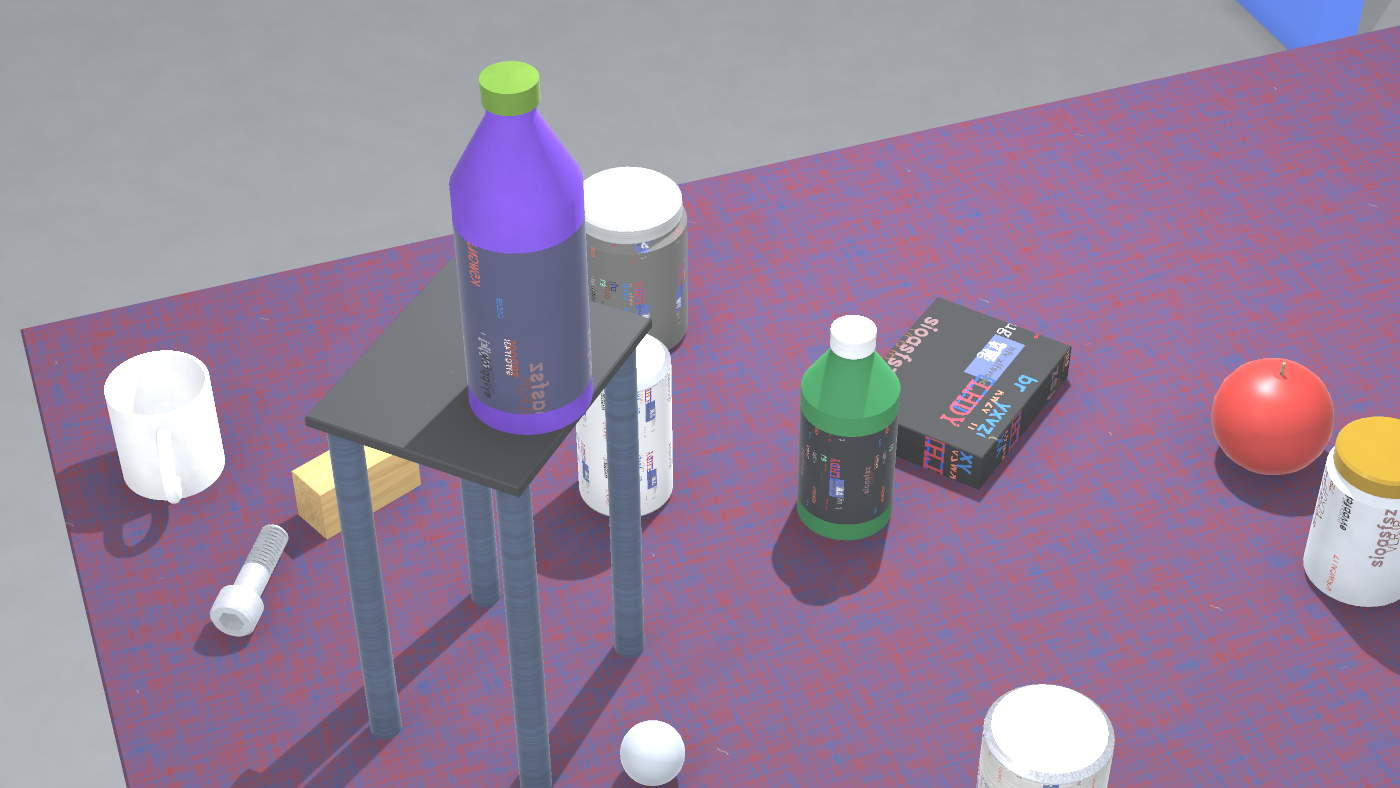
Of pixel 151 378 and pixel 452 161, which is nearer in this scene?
pixel 151 378

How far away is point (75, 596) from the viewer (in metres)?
2.52

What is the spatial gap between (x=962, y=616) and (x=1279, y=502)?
25.5cm

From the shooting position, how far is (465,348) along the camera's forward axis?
122.6 cm

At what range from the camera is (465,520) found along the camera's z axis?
1465mm

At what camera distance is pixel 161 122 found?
323.3 cm

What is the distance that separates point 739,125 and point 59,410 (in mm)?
1693

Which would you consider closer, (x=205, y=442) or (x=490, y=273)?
(x=490, y=273)

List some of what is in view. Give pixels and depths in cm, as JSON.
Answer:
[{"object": "bottle", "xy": [521, 262], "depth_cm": 115.9}, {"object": "jar", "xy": [638, 247], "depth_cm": 163.1}]

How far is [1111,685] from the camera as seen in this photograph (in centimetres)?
145.6

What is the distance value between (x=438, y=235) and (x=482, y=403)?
182.0 cm

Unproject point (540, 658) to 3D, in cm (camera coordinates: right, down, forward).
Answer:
(-9.3, 15.3, 131.5)

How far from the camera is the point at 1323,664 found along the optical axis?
1.47 metres

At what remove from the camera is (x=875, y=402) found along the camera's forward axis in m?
1.49

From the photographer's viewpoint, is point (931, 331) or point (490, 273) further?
point (931, 331)

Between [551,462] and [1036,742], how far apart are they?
47.5cm

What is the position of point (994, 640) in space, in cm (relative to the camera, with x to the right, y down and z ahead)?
(19.3, 16.2, 148.6)

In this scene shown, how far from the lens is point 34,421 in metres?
2.75
